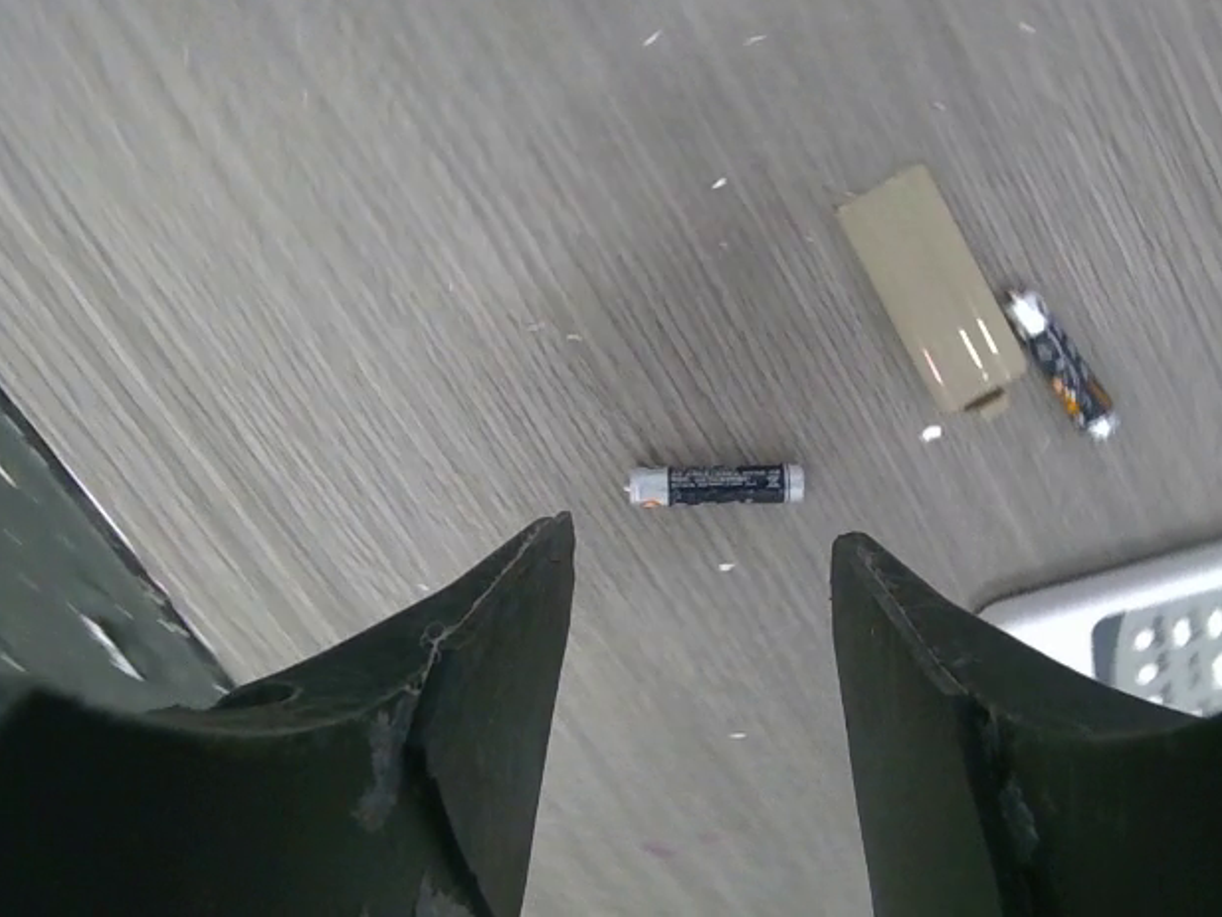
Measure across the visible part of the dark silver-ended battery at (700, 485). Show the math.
Physical size ~ 4.3 cm
Endpoints: (626, 487), (803, 483)
Size in the image = sqrt((803 - 626)**2 + (487 - 483)**2) = 177 px
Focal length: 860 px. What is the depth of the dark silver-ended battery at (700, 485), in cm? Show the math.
Distance = focal length * physical size / size in the image = 860 * 4.3 / 177 = 20.9 cm
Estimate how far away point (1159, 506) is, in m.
0.225
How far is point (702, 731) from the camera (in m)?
0.234
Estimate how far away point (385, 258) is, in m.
0.200
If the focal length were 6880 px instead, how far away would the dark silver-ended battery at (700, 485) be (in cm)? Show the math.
Distance = focal length * physical size / size in the image = 6880 * 4.3 / 177 = 167.1 cm
